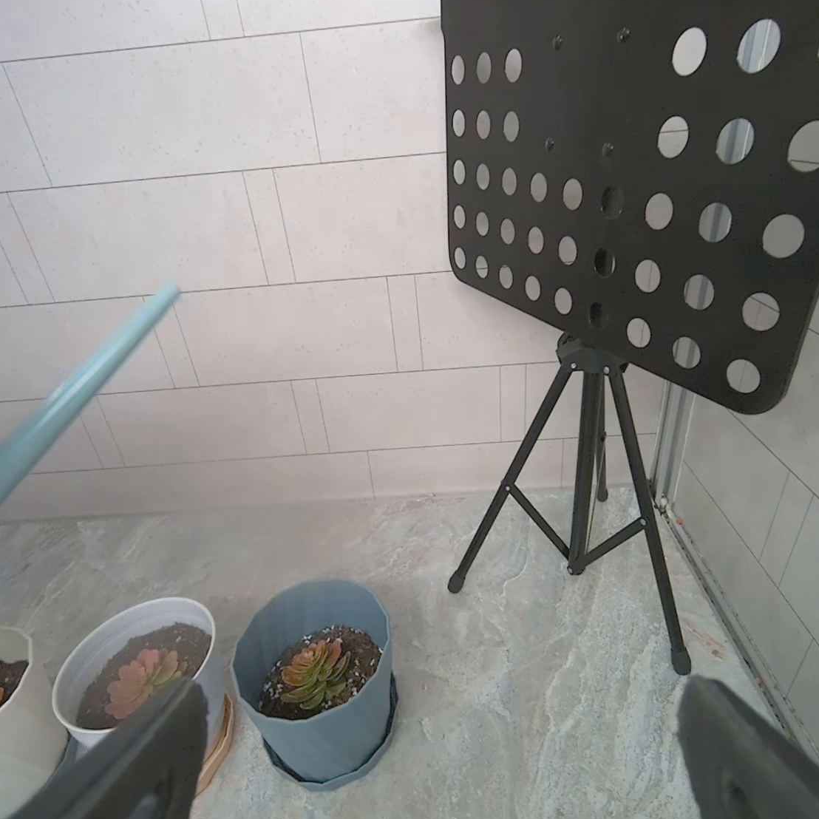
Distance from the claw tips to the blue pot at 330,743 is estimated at 38.7 centimeters.
